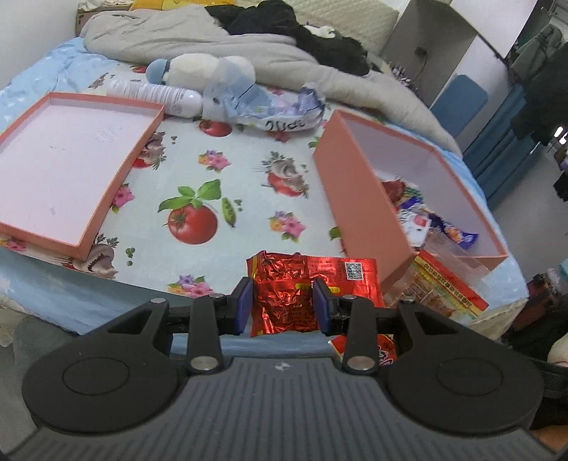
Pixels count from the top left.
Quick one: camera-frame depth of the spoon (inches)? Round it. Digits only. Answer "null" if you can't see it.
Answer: null
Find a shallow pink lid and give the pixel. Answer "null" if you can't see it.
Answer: <117, 184>
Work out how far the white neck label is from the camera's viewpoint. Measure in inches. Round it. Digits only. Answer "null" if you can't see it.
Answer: null
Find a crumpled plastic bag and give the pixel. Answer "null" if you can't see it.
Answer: <270, 110>
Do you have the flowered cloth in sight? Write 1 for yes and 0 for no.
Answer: 1
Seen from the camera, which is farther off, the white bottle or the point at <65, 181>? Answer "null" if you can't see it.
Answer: white bottle
